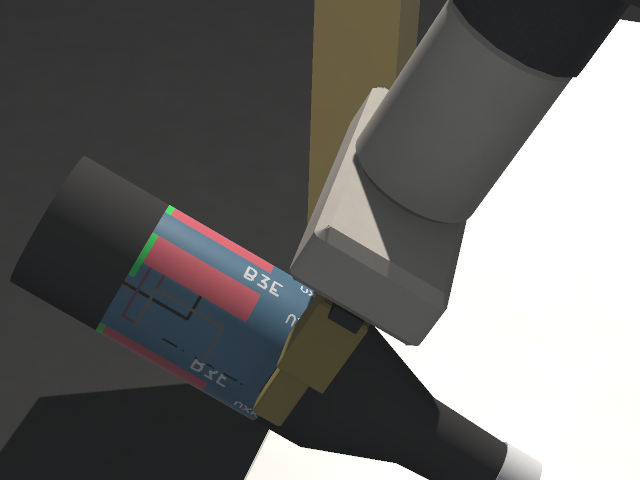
**Estimate the distance between the camera and the bottle @ (237, 329).**
Approx. 0.576 m

**When you look at this photo, can you tell me which of the two, pixel (213, 113) or pixel (454, 233), is positioned farther away from the camera that took it?**
Pixel (213, 113)

**In this picture, how far from the camera is pixel (492, 37)?**
Approx. 0.494 m

**quick q: pixel (153, 434) farther from cam than pixel (515, 135)?**
Yes

**Work out how far pixel (212, 29) is from the camera's viewpoint.**
Approx. 2.991 m

